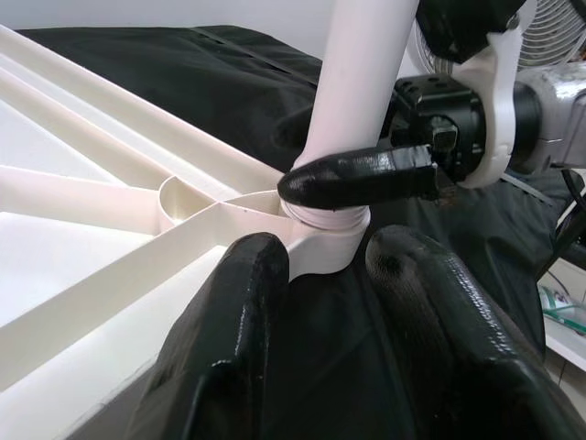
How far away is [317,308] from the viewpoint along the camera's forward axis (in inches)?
9.05

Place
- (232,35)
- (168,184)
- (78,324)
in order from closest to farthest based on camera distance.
(78,324)
(168,184)
(232,35)

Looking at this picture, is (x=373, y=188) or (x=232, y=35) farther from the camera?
(x=232, y=35)

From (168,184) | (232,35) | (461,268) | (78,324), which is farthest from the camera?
(232,35)

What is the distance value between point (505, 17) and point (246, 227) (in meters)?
0.151

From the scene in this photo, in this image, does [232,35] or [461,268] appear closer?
[461,268]

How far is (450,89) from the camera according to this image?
18.3 centimetres

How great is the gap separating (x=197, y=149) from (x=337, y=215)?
0.103 m

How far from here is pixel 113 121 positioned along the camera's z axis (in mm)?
264

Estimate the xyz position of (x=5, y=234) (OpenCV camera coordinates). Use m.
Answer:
(-0.153, 0.007, 0.194)

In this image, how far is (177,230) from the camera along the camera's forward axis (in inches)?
6.92

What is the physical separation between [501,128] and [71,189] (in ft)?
0.720

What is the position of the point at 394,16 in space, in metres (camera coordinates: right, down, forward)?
(0.040, -0.084, 0.152)

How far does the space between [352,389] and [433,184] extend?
0.115 m

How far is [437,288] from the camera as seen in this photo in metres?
0.067

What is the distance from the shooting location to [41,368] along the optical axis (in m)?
0.139

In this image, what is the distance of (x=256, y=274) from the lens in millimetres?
72

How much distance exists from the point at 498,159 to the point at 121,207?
19.6 centimetres

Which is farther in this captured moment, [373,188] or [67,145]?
[67,145]

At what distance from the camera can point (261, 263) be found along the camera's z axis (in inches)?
3.05

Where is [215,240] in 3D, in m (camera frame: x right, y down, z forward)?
(-0.043, 0.011, 0.196)

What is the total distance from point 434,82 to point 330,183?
0.082 m

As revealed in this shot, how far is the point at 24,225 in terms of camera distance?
20.1cm
